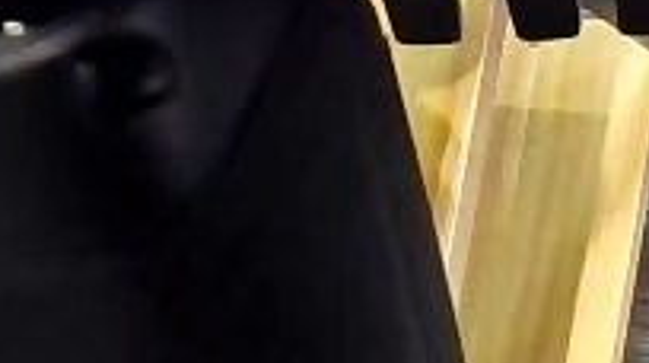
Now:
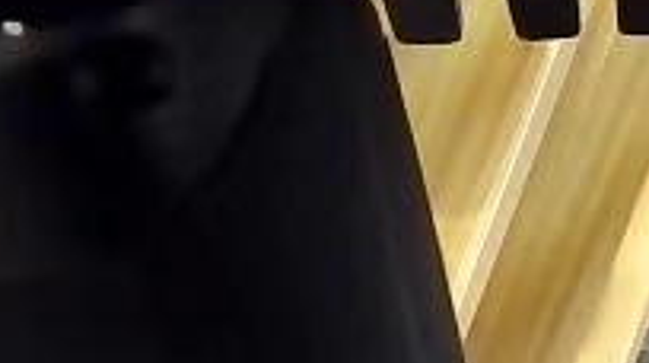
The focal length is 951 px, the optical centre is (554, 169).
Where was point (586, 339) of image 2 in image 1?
out of view
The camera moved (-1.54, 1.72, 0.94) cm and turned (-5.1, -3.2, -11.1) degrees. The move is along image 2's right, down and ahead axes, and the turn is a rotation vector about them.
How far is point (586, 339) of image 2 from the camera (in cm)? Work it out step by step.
In image 1: out of view, so can't triangulate
Depth by eye ≈ 54.7 cm
